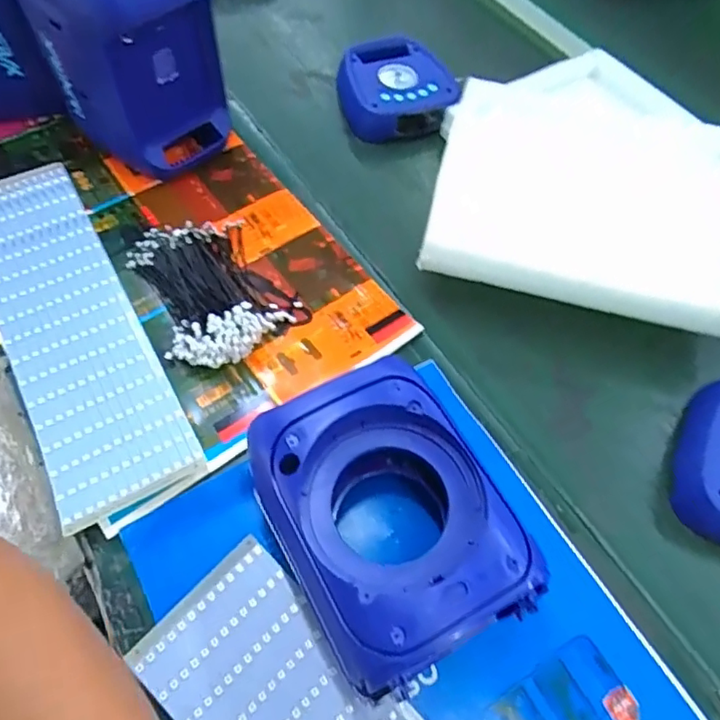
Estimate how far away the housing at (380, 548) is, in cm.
48.0
